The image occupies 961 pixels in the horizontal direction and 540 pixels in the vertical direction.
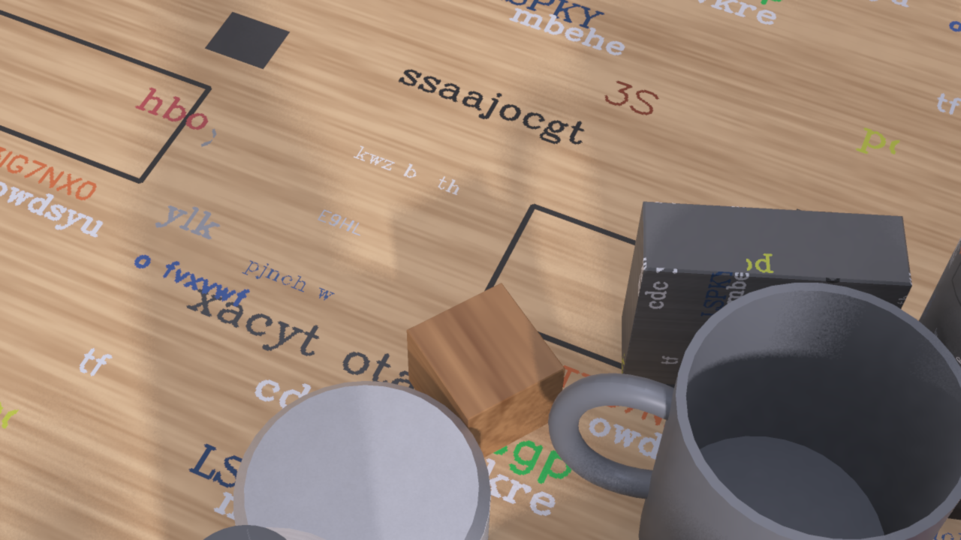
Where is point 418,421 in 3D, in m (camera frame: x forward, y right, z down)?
(0.487, -0.021, 0.051)

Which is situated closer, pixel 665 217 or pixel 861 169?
pixel 665 217

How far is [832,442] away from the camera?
507 millimetres

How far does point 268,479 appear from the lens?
1.553 ft

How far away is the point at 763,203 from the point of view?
0.586m

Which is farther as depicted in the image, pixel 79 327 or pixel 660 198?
pixel 660 198

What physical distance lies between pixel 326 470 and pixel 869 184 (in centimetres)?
26.2

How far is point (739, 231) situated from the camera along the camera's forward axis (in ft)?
1.591

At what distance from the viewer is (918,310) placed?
0.558 meters

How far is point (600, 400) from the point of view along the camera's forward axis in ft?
1.445

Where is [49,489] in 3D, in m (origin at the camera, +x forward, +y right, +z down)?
(0.508, -0.152, 0.078)

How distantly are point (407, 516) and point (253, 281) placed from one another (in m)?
0.136

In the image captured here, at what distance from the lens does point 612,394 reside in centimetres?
43.8

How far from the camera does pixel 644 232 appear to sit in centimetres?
48.4

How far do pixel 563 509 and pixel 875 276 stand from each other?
0.134m

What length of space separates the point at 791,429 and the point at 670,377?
48 millimetres

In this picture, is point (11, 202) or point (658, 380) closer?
point (658, 380)
